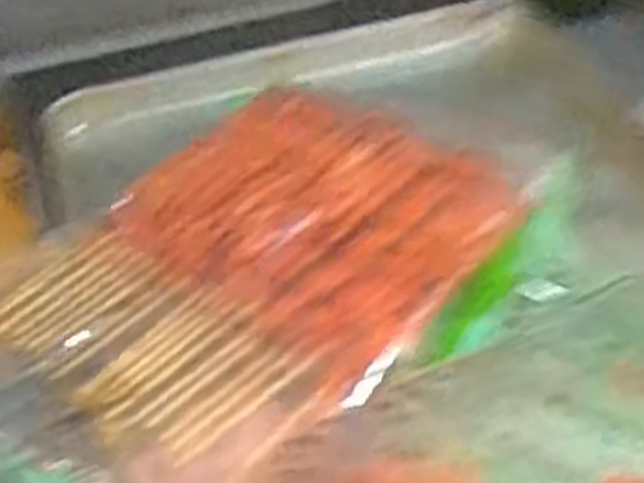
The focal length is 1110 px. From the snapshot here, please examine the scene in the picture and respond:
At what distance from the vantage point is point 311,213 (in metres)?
0.661

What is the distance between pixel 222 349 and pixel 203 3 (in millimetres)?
742

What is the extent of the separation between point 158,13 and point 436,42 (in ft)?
1.451

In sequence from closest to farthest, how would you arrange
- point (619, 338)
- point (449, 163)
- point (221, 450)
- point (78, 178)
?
point (619, 338) < point (221, 450) < point (449, 163) < point (78, 178)

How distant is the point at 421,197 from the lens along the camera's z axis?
0.671 metres

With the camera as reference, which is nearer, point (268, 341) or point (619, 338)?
point (619, 338)

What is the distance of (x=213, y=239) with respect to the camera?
26.04 inches

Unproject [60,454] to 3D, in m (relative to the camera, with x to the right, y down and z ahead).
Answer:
(-0.131, 0.106, 0.548)

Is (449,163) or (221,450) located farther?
(449,163)

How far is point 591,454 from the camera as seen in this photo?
0.466m

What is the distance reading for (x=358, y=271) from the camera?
641mm

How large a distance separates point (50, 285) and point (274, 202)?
143mm

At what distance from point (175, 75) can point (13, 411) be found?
1.269 ft

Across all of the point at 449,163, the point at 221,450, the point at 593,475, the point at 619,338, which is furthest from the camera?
the point at 449,163

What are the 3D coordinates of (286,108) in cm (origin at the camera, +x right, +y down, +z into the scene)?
(-2.4, -8.8, 73.5)

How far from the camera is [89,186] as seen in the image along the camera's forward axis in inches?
34.71

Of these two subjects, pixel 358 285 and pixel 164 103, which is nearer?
pixel 358 285

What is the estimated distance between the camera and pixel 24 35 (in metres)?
1.183

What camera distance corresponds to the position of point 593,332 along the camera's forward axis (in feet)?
1.669

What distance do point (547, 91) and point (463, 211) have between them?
0.813 ft

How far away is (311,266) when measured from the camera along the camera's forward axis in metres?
0.644

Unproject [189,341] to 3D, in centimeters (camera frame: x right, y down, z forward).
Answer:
(-7.6, 5.7, 63.2)

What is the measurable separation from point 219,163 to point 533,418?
28.8cm
